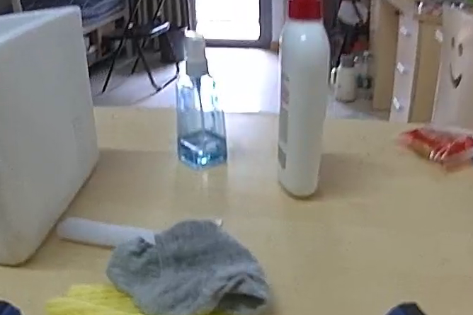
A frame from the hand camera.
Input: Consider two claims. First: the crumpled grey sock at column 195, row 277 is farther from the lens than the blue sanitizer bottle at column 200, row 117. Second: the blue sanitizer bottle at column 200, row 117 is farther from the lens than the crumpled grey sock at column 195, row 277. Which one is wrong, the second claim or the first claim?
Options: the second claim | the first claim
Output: the first claim
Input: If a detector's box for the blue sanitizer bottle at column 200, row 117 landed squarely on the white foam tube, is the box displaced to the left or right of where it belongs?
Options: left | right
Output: left
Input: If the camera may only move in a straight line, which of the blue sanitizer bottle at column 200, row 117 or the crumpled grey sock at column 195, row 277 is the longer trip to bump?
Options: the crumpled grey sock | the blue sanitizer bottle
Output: the blue sanitizer bottle
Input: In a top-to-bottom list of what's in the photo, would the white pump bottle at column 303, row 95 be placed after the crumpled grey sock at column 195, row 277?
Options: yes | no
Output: no
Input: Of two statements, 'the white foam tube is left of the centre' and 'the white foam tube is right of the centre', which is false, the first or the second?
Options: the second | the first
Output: the second
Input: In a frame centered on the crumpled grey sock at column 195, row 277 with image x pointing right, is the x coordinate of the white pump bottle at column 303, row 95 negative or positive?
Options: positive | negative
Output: positive
